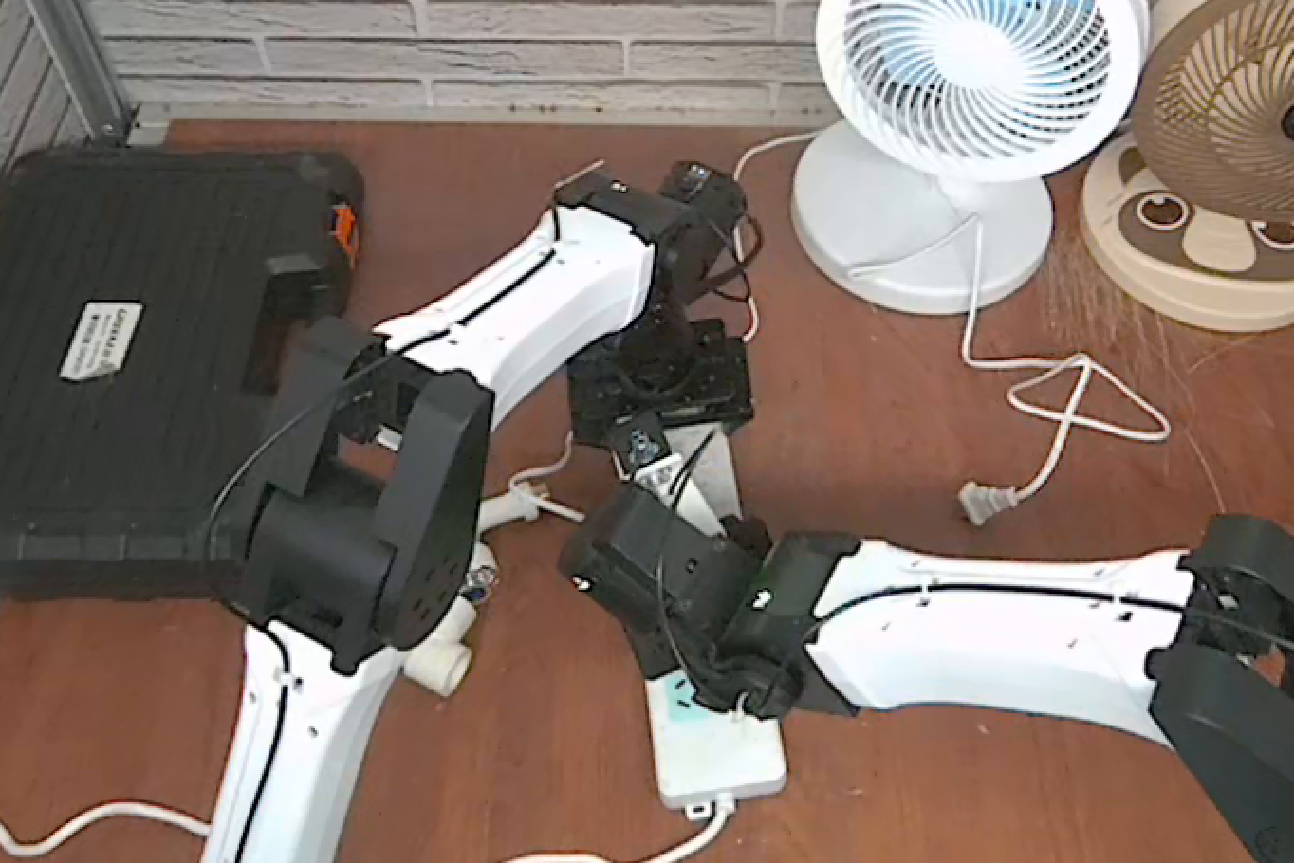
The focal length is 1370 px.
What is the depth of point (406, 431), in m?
0.63
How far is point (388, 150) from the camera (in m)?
1.22
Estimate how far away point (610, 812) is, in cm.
85.5
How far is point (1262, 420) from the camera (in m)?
1.04
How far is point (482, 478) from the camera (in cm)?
60.1
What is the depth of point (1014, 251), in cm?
111.7
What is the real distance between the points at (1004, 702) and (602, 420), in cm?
38.6
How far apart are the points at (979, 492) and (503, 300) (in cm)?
44.5
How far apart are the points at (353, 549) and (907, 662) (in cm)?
24.6
